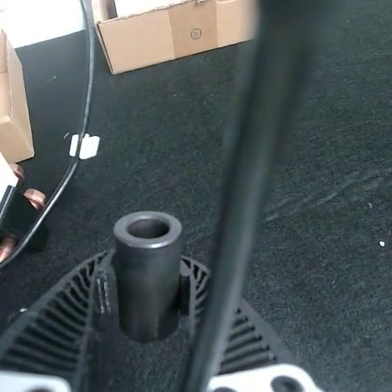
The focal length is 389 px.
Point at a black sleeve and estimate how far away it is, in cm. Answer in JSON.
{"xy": [148, 258], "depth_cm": 10.3}
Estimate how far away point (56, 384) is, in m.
0.07
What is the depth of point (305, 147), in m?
0.26
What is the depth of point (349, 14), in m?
0.35
